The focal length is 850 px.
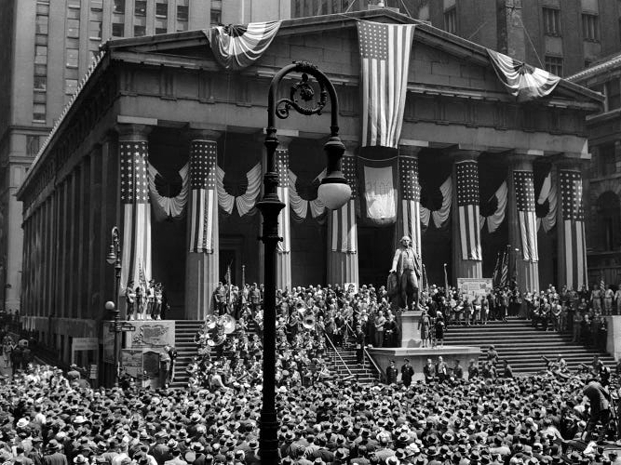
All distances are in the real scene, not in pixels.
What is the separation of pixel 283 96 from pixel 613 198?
2696 centimetres

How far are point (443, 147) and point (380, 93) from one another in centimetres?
594

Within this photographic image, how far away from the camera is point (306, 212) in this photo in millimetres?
46970

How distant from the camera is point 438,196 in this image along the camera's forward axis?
54344 mm

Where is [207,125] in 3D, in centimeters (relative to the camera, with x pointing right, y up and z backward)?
(-536, 558, -4408)

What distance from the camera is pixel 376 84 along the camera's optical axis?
46.4 m

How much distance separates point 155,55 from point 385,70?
12519mm

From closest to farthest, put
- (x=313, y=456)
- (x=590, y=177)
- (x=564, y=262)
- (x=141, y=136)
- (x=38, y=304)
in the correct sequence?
1. (x=313, y=456)
2. (x=141, y=136)
3. (x=564, y=262)
4. (x=590, y=177)
5. (x=38, y=304)

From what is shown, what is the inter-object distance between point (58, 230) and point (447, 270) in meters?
28.7

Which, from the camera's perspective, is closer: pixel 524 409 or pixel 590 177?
pixel 524 409

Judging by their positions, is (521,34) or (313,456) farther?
(521,34)

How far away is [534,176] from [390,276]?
22.8 meters

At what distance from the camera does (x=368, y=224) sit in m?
47.1

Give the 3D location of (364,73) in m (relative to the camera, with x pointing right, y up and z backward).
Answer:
(2.95, 8.66, -46.33)

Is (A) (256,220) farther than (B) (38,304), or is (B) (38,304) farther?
(B) (38,304)

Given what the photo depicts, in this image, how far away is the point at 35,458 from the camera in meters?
15.0

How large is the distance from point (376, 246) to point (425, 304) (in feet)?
50.0

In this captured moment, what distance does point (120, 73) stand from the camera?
139 ft

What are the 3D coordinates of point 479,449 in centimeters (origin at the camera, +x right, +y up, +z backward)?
(279, -358, -1397)

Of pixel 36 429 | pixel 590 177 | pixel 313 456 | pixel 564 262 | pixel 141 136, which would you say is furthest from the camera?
pixel 590 177

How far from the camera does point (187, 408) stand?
1996cm

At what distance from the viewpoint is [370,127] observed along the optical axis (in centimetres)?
4636

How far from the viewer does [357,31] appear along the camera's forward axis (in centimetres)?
4737
